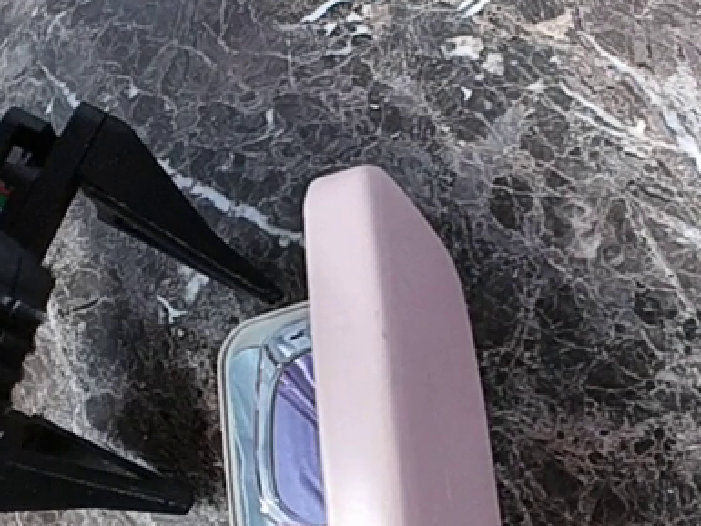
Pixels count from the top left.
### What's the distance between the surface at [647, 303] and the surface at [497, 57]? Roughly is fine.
11 cm

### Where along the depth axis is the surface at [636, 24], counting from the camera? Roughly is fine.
20 cm

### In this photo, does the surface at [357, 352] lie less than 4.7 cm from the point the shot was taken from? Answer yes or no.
no

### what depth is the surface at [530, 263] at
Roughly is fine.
19 cm

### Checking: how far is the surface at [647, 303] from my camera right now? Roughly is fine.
17 cm

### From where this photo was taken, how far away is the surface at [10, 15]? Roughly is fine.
41 cm

